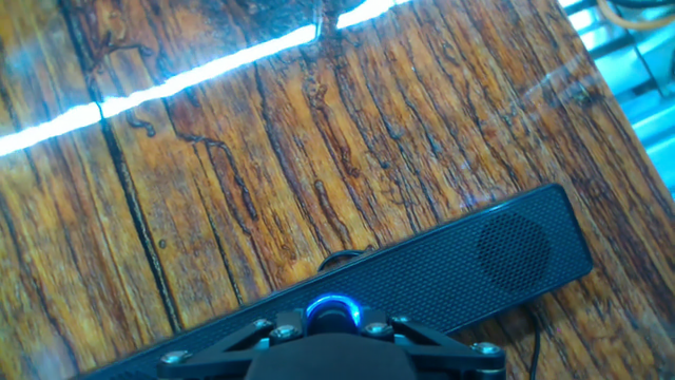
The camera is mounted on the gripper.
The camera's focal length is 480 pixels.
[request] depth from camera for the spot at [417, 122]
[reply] 34.9 centimeters.
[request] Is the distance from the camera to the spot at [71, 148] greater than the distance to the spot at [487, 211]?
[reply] Yes.
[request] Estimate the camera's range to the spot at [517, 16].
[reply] 36.8 centimeters.
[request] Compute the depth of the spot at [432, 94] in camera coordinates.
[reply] 35.4 centimeters.
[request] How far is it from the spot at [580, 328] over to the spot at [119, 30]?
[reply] 38.9 centimeters.
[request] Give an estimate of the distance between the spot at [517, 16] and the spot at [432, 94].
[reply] 9.3 centimeters.
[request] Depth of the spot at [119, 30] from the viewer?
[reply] 34.3 centimeters.
